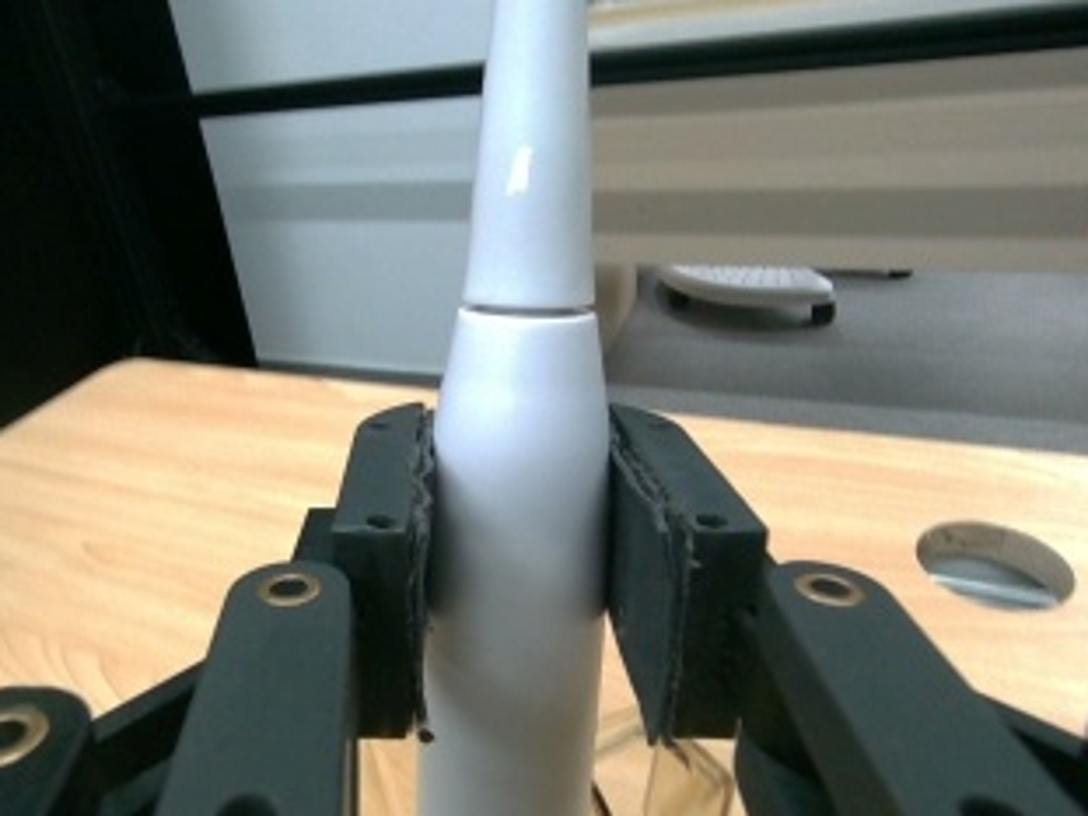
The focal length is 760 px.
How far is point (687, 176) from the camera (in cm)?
119.8
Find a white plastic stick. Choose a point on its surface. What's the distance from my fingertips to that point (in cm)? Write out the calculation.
Where the fingertips would meet: at (506, 464), depth ~ 11.2 cm
White plastic stick: at (523, 404), depth ~ 9.1 cm
Forward = object depth - fingertip depth = 9.1 - 11.2 = -2.1 cm
Right of the fingertips ~ 0.0 cm
Down from the fingertips ~ -0.8 cm
Total distance = sqrt(forward**2 + right**2 + down**2) = sqrt((-2.1)**2 + 0.0**2 + (-0.8)**2) = 2.2 cm
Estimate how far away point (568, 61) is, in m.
0.09
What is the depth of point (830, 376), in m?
1.43
